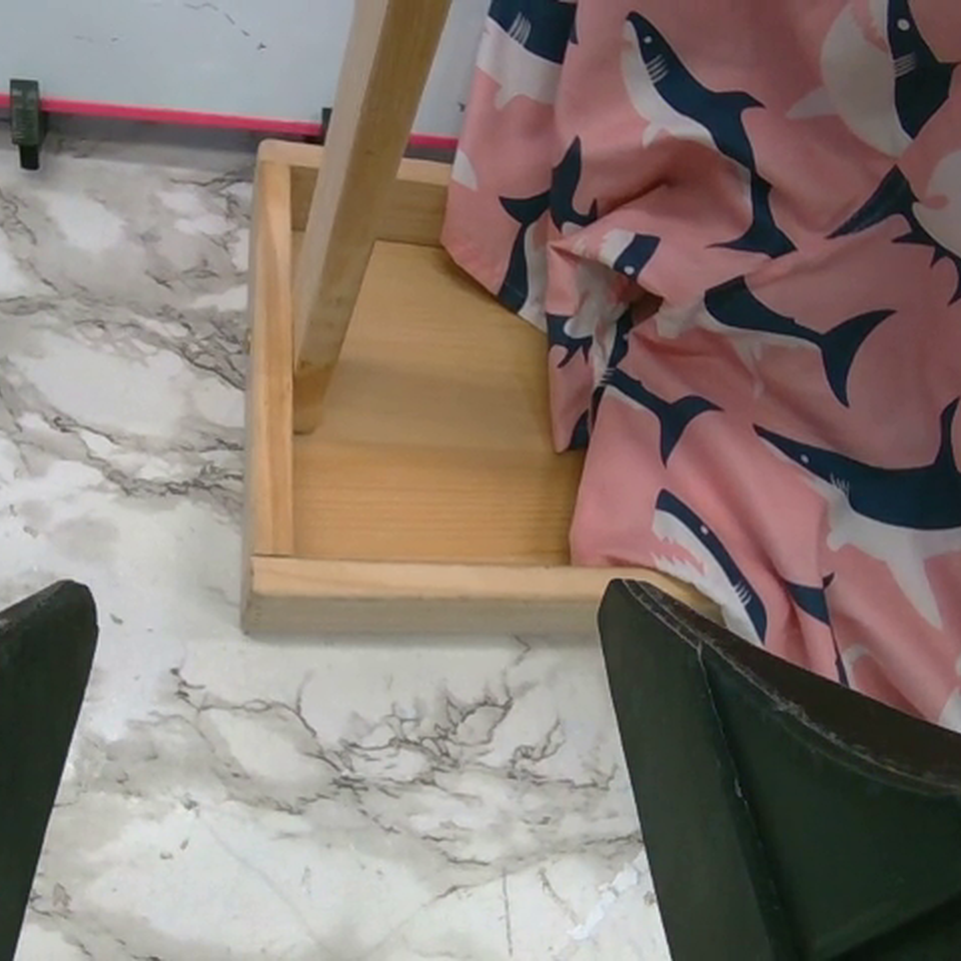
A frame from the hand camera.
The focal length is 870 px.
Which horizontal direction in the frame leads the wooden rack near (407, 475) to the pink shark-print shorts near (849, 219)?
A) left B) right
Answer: B)
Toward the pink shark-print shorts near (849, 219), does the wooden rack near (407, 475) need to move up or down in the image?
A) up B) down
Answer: A)
